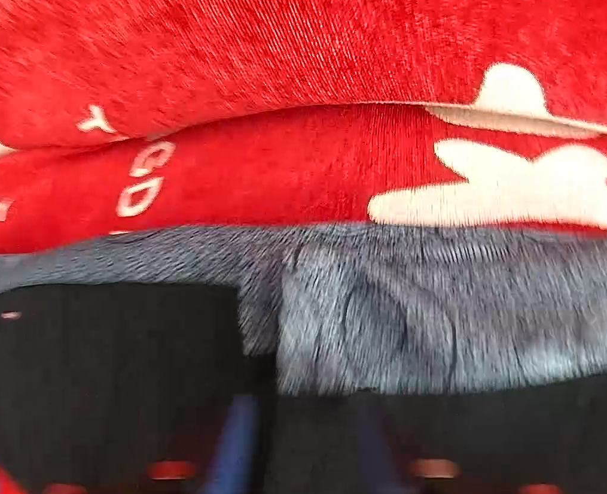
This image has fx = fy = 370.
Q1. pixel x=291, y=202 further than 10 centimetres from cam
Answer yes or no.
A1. Yes.

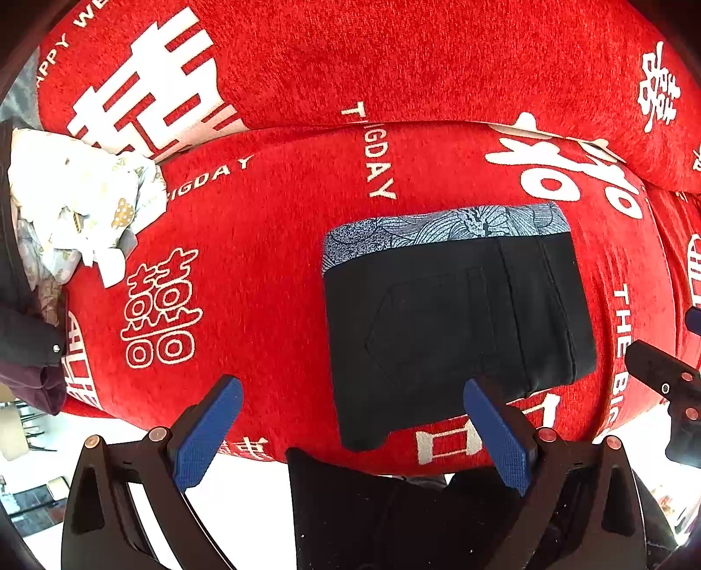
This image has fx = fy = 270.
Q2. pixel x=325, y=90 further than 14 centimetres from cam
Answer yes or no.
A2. Yes.

